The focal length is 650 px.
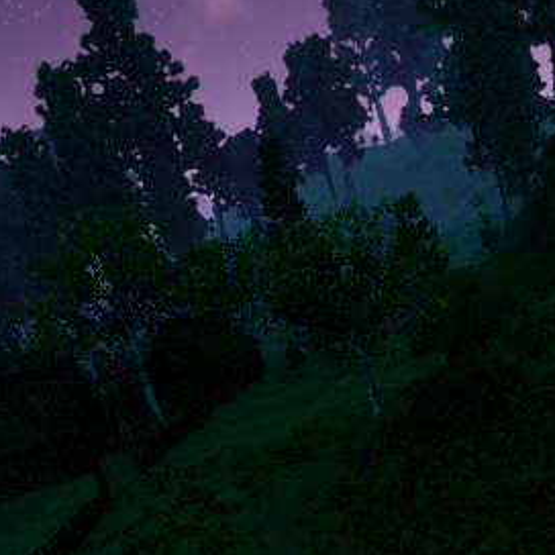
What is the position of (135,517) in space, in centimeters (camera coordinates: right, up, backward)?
(-700, -1200, -3183)

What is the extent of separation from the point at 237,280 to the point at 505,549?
156 ft

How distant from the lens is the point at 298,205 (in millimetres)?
77614

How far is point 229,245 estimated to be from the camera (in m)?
67.6

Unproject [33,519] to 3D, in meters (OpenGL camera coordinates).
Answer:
(-15.51, -15.67, -41.76)

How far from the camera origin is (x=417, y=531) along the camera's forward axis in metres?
19.8

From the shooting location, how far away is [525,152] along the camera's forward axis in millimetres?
80594

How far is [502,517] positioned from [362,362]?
34.0 ft

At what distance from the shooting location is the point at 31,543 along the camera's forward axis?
121 feet

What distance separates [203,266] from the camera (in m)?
43.3

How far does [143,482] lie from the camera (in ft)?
121

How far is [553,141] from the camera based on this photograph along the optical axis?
5406cm

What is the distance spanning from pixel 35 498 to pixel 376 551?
32314 millimetres

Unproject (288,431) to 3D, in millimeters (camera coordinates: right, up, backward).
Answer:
(690, -9279, -37969)

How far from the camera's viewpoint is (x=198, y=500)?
30.7 m
